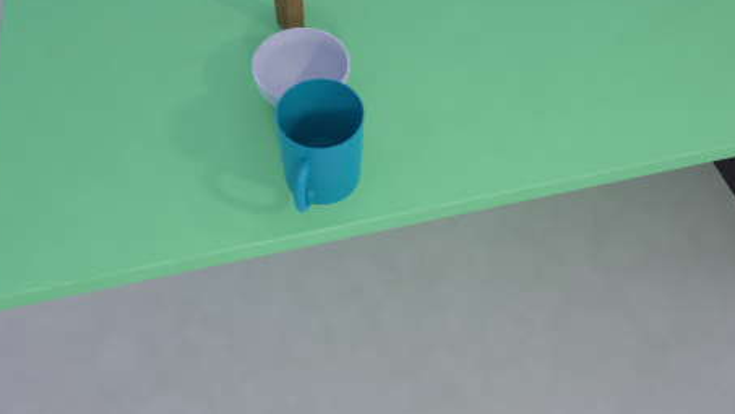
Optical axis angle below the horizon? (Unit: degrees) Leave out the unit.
62

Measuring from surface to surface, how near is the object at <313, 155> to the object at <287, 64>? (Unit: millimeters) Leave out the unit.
12

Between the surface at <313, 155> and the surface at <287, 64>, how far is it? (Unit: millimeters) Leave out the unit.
192

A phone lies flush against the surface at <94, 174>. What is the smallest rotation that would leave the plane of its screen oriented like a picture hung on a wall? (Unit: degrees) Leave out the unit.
90

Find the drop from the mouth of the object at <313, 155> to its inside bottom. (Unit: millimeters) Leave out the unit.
93

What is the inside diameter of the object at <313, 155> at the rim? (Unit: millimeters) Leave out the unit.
78

